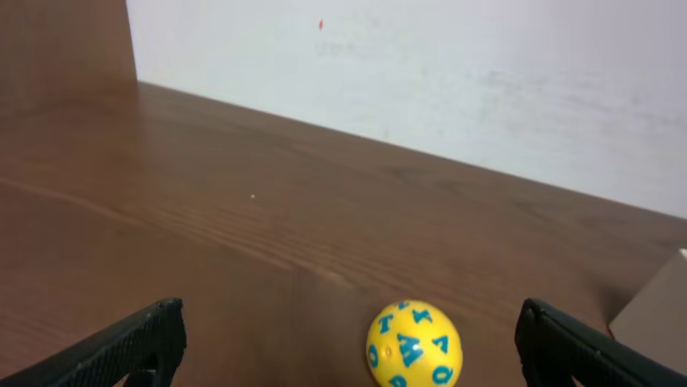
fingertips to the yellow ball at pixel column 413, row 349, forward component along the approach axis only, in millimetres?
78 mm forward.

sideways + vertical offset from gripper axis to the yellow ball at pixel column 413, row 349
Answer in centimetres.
The sideways and vertical offset from the gripper's axis to the yellow ball at pixel column 413, row 349 is 4.2 cm right and 10.6 cm down.

